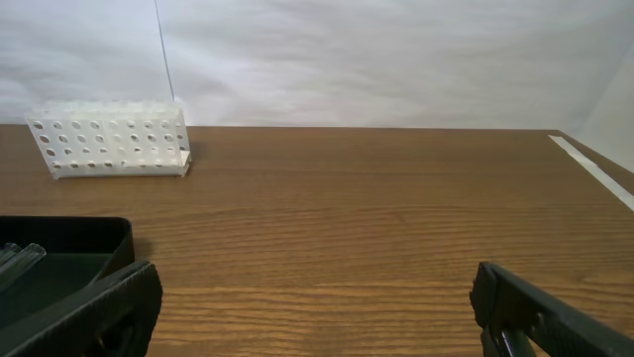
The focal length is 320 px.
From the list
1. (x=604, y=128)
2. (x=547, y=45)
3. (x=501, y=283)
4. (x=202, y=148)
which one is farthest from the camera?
(x=604, y=128)

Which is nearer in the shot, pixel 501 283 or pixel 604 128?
pixel 501 283

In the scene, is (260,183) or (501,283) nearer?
(501,283)

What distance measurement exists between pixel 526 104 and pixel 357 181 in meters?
0.423

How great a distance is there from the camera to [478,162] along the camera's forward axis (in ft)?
1.755

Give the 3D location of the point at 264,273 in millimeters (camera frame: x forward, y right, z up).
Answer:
(314, -52, -89)

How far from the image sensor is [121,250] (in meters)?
0.276

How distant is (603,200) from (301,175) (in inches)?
16.93

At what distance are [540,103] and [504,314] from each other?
70.9 centimetres

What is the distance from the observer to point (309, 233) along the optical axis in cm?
36.6

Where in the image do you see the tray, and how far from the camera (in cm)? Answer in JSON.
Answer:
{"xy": [68, 233], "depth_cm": 31.7}

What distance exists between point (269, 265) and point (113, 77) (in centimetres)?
46.6

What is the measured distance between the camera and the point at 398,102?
0.615 metres

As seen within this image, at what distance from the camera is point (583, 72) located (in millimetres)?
606

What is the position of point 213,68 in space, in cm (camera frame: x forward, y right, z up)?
(56.0, -18.0, 19.6)

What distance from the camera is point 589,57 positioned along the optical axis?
23.20 inches

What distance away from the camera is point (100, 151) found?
435mm

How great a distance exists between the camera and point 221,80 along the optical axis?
573 millimetres
